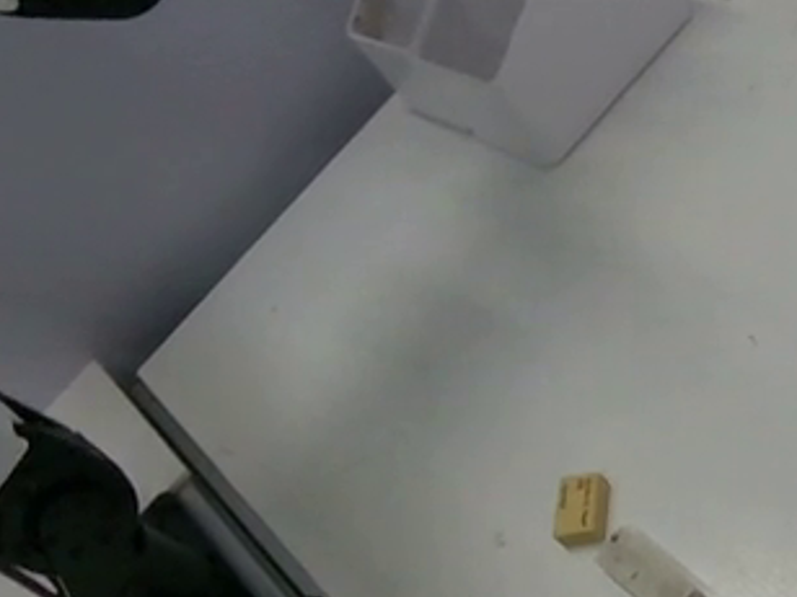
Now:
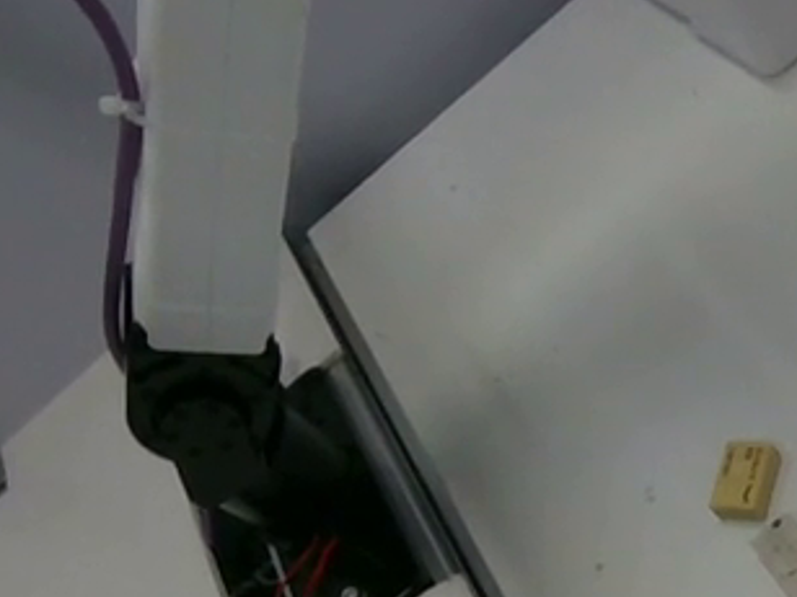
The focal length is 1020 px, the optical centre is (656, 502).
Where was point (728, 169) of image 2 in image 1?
[523, 251]
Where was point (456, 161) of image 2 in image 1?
[273, 284]
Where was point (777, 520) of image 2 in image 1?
[614, 535]
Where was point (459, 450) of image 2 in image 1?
[317, 539]
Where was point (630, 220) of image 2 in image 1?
[443, 309]
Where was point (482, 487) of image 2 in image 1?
[344, 566]
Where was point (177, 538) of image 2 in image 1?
out of view
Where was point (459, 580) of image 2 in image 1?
out of view
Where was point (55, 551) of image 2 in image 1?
out of view
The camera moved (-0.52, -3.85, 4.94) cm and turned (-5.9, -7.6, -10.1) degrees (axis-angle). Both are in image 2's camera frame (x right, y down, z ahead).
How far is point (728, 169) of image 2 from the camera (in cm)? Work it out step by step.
Match in image 1: (523, 251)
Lens distortion: small
Corrected for the turn = (523, 251) rotated by (5.9, 7.6, 10.1) degrees = (713, 130)
Parallax in y = 130 - 169 = -39 px
Pixels from centre = 130 - 502 = -372 px
Depth = (focal length · move down - pixels from centre · move ahead) / parallax = (1020 · (-3.85) - (-372) · 4.94) / (-39) = (-3927 - (-1837.68)) / (-39) = -2089.32 / (-39) = 53.6 cm
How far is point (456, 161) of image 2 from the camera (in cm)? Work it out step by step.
Match in image 1: (273, 284)
Lens distortion: small
Corrected for the turn = (273, 284) rotated by (5.9, 7.6, 10.1) degrees = (463, 130)
Parallax in y = 130 - 161 = -31 px
Pixels from centre = 130 - 502 = -372 px
Depth = (focal length · move down - pixels from centre · move ahead) / parallax = (1020 · (-3.85) - (-372) · 4.94) / (-31) = (-3927 - (-1837.68)) / (-31) = -2089.32 / (-31) = 67.4 cm
